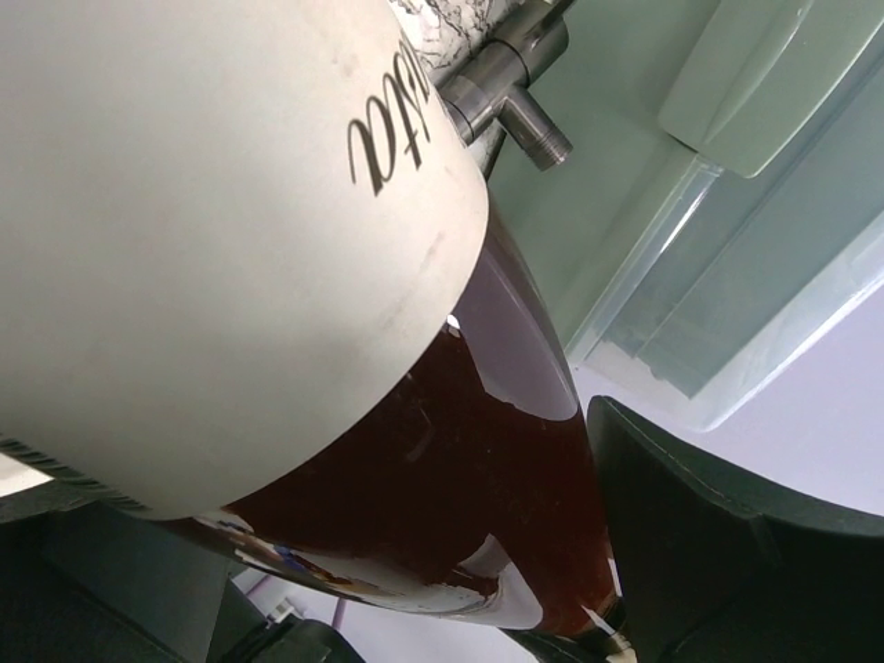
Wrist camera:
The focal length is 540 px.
Side of the white label with respect to the end effector: left or right? Tell me briefly.
Hmm, left.
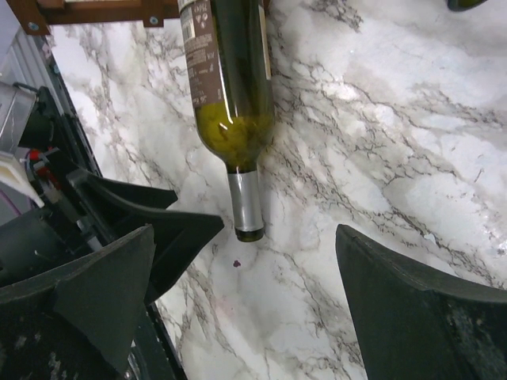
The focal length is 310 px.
Side of the wooden wine rack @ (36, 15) with respect to the end effector: left or right? Tell me briefly.
Hmm, left.
